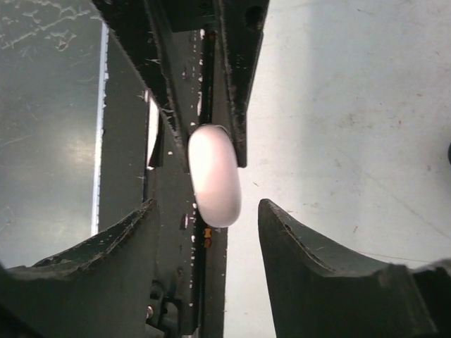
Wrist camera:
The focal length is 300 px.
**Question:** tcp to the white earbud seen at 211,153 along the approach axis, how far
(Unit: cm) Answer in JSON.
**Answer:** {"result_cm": 1.3}

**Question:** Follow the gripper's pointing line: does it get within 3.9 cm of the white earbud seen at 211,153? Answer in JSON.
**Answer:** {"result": true}

